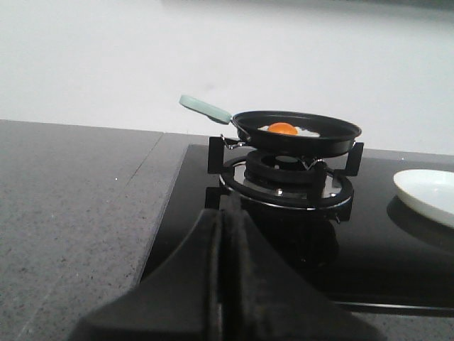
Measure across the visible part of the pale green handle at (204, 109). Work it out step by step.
True size ≈ 6.4 cm
Edges: (179, 99), (230, 120)
Size in the image = √((230 − 179)² + (120 − 99)²) = 55 px
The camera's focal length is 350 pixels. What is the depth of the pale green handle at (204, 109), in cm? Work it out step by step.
Depth = focal length × true size ÷ size in the image = 350 × 6.4 ÷ 55 = 40.7 cm
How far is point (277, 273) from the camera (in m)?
0.080
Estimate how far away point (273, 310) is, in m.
0.063
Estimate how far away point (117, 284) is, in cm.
26.1
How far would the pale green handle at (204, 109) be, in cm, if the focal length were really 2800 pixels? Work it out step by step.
Depth = focal length × true size ÷ size in the image = 2800 × 6.4 ÷ 55 = 325.8 cm
